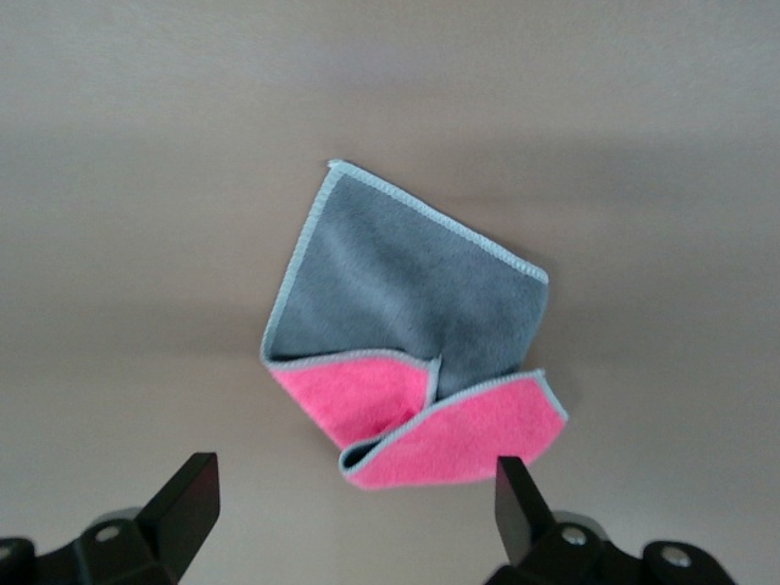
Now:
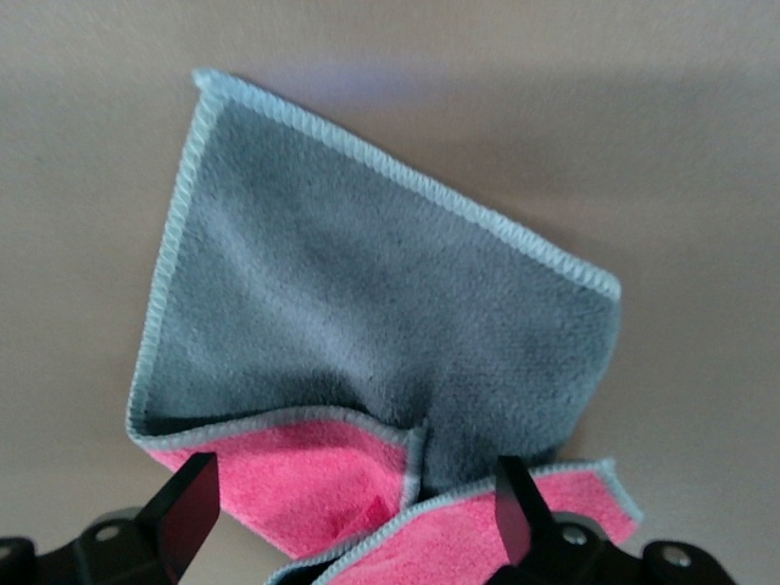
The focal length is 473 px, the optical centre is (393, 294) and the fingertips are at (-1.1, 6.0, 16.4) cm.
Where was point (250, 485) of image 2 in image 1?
[329, 399]
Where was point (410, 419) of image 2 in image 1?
[431, 354]
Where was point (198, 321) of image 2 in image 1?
[310, 293]
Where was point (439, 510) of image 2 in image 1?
[447, 408]
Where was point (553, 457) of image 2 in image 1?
[512, 371]
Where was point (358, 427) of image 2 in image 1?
[400, 360]
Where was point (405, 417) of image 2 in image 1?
[428, 353]
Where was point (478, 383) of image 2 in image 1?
[471, 331]
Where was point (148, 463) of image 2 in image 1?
[268, 377]
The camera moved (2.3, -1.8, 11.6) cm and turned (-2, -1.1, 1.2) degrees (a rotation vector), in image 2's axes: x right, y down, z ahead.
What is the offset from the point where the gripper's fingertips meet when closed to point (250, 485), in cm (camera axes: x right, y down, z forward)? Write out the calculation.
Same point in image 1: (329, 399)
Lens distortion: small
Corrected for the turn = (329, 399) rotated by (2, 1.1, -1.2) degrees = (341, 383)
Disparity in y = 383 - 485 = -102 px
Pixels from centre = 383 - 294 = 89 px
Depth = (focal length * move down - pixels from centre * move ahead) / disparity = (473 * (-1.8) - 89 * 11.6) / (-102) = (-851.4 - 1032.4) / (-102) = -1883.8 / (-102) = 18.5 cm
Right of the camera = (x - centre x) * depth / focal length = (250 - 393) * 18.5 / 473 = -5.6 cm
Down from the camera = (y - centre y) * depth / focal length = (485 - 294) * 18.5 / 473 = 7.5 cm
Offset = (right, down, depth) - fingertips = (-5.6, 7.5, 18.5) - (-1.1, 6.0, 16.4) = (-4.5, 1.5, 2.1) cm
Between the fingers? no
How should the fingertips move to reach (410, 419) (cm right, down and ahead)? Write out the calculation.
Same point in image 1: (431, 354)
Lens distortion: small
Corrected for the turn = (431, 354) rotated by (2, 1.1, -1.2) degrees = (441, 336)
Disparity in y = 336 - 419 = -83 px
Pixels from centre = 336 - 294 = 42 px
Depth = (focal length * move down - pixels from centre * move ahead) / disparity = (473 * (-1.8) - 42 * 11.6) / (-83) = (-851.4 - 487.2) / (-83) = -1338.6 / (-83) = 16.1 cm
Right of the camera = (x - centre x) * depth / focal length = (410 - 393) * 16.1 / 473 = 0.6 cm
Down from the camera = (y - centre y) * depth / focal length = (419 - 294) * 16.1 / 473 = 4.3 cm
Offset = (right, down, depth) - fingertips = (0.6, 4.3, 16.1) - (-1.1, 6.0, 16.4) = (1.7, -1.7, -0.3) cm
Between the fingers? maybe
